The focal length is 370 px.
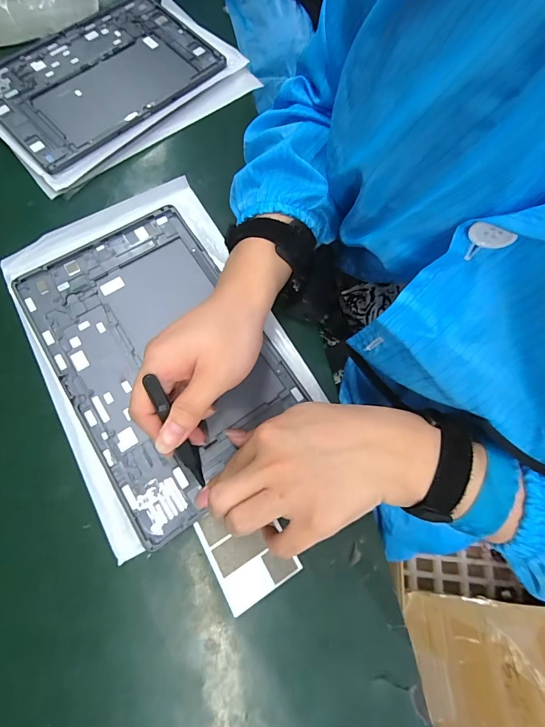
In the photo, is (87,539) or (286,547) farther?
(87,539)

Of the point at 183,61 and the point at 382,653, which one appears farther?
the point at 183,61

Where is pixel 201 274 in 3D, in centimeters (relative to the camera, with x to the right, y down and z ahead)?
(-7.0, -9.0, 33.9)

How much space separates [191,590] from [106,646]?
6.3cm

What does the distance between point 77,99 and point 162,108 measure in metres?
0.10

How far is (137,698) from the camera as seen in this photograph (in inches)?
10.58

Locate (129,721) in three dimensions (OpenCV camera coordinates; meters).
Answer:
(-0.096, 0.224, 0.266)

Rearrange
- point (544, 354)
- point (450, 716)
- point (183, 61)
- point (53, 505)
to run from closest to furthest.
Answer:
point (544, 354) < point (53, 505) < point (183, 61) < point (450, 716)

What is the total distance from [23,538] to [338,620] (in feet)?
0.77

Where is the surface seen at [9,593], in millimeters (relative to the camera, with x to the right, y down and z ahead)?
(-187, 157, 267)

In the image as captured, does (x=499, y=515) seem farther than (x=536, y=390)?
Yes

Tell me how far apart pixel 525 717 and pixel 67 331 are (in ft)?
3.00

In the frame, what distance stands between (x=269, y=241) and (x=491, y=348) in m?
0.16

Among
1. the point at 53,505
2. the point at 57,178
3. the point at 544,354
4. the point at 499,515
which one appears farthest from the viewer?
the point at 57,178

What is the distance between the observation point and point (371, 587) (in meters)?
0.30

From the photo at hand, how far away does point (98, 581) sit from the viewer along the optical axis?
27.9 cm

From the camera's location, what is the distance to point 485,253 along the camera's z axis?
0.19 metres

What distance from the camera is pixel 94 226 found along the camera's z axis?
33.3 centimetres

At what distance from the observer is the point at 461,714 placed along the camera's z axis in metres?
0.71

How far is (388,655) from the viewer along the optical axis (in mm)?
299

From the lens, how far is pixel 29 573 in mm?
272

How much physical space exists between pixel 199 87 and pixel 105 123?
119 millimetres

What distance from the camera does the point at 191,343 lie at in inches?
9.35
